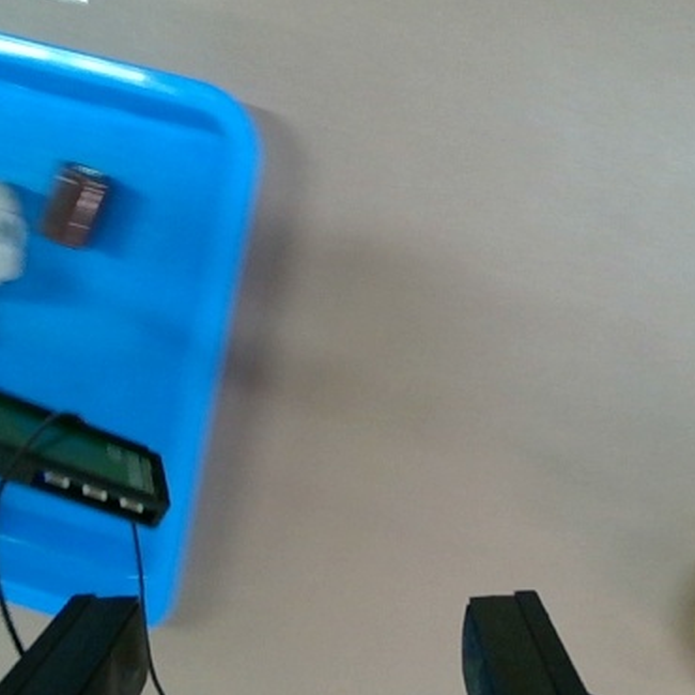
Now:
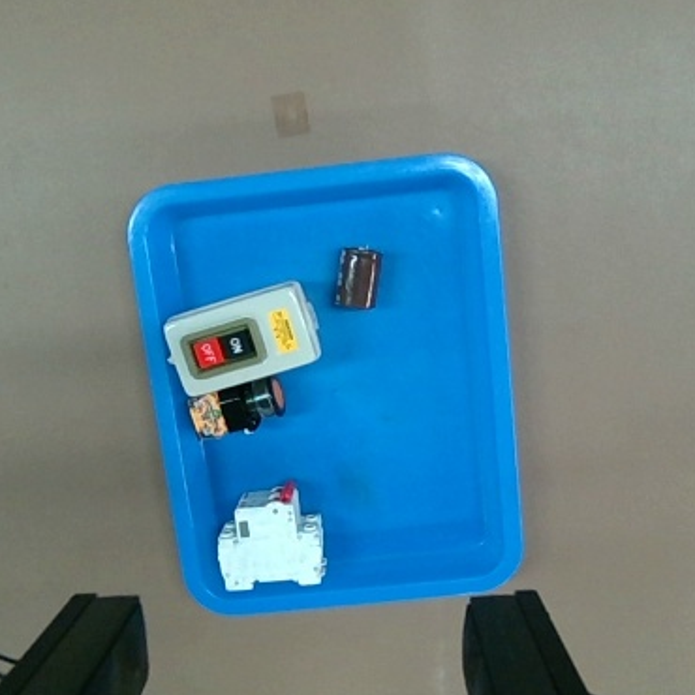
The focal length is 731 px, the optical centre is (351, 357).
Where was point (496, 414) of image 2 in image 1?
[181, 433]
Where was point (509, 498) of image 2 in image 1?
[169, 538]
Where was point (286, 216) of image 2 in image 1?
[21, 98]
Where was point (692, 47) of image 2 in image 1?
[588, 63]
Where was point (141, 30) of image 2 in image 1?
out of view
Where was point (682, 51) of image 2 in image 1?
[574, 63]
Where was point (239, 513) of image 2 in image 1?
out of view
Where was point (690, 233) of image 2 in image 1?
[506, 304]
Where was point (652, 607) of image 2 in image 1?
out of view
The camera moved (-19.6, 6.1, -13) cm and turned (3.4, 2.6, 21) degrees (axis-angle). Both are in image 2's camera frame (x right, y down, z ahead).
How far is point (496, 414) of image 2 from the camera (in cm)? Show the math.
In image 1: (181, 433)
Lens distortion: small
Without the rotation = (181, 433) rotated by (-3.4, -2.6, -21) degrees = (192, 541)
Shift in x = 192 - 496 = -304 px
Pixels from centre = 192 - 351 = -159 px
Depth = (focal length * move right - pixels from centre * move ahead) / shift = (731 * (-19.6) - (-159) * (-13)) / (-304) = (-14327.6 - 2067) / (-304) = -16394.6 / (-304) = 53.9 cm
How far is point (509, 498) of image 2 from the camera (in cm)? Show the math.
In image 1: (169, 538)
Lens distortion: small
Without the rotation = (169, 538) rotated by (-3.4, -2.6, -21) degrees = (218, 647)
Shift in x = 218 - 509 = -291 px
Pixels from centre = 218 - 351 = -133 px
Depth = (focal length * move right - pixels from centre * move ahead) / shift = (731 * (-19.6) - (-133) * (-13)) / (-291) = (-14327.6 - 1729) / (-291) = -16056.6 / (-291) = 55.2 cm
